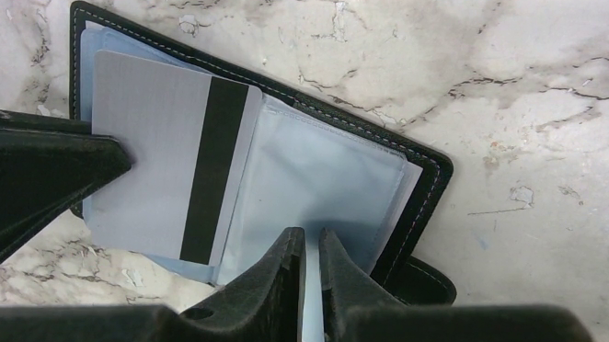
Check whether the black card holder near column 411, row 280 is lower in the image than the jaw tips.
yes
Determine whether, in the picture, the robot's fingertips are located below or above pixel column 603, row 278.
above
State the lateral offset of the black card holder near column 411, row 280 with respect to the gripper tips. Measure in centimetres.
4 centimetres to the right
